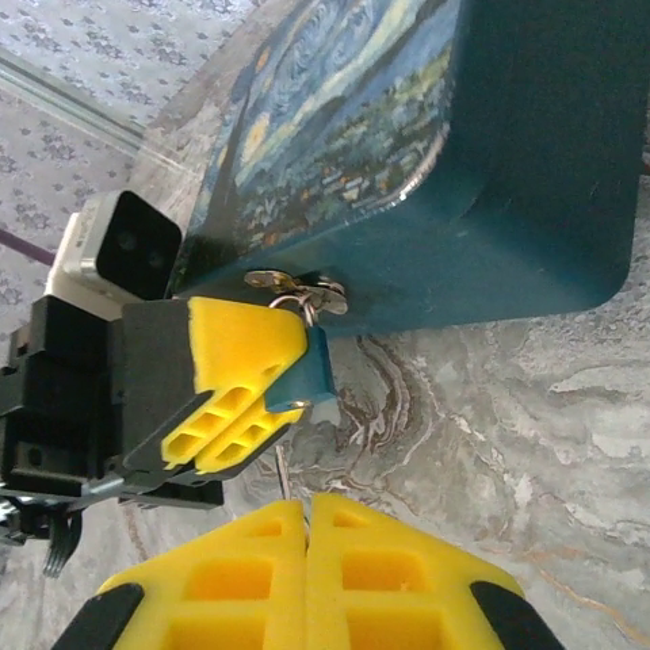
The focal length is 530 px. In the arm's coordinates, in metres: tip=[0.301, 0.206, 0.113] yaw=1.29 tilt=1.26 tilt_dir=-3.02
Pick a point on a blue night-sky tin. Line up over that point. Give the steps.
Blue night-sky tin: at (515, 163)
Where the gripper would land: (572, 578)
Offset right in the picture ≈ 0.047 m, ignoring height (the point only appears left of the landing spot because of the viewpoint)
Offset up in the picture ≈ 0.070 m
Picture right, in the arm's axes = (cos(yaw), sin(yaw)) = (cos(1.29), sin(1.29)) = (0.277, 0.961)
Picture up, in the arm's axes = (-sin(yaw), cos(yaw)) = (-0.961, 0.277)
Move = offset right × picture right + offset up × picture up = 0.047 × (0.277, 0.961) + 0.070 × (-0.961, 0.277) = (-0.054, 0.065) m
New position = tip + move = (0.301, 0.206) + (-0.054, 0.065) = (0.247, 0.271) m
Distance to move = √((-0.054)² + 0.065²) = 0.085 m
Lined up already (within 0.02 m)? 0.085 ≥ 0.02, so no
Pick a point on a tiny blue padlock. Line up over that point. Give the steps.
Tiny blue padlock: at (316, 369)
Where the gripper would land: (572, 578)
Offset right in the picture ≈ -0.036 m
Offset up in the picture ≈ 0.061 m
Picture right, in the arm's axes = (cos(yaw), sin(yaw)) = (cos(1.29), sin(1.29)) = (0.277, 0.961)
Picture up, in the arm's axes = (-sin(yaw), cos(yaw)) = (-0.961, 0.277)
Move = offset right × picture right + offset up × picture up = -0.036 × (0.277, 0.961) + 0.061 × (-0.961, 0.277) = (-0.069, -0.018) m
New position = tip + move = (0.301, 0.206) + (-0.069, -0.018) = (0.232, 0.188) m
Distance to move = √((-0.069)² + (-0.018)²) = 0.071 m
Lined up already (within 0.02 m)? 0.071 ≥ 0.02, so no
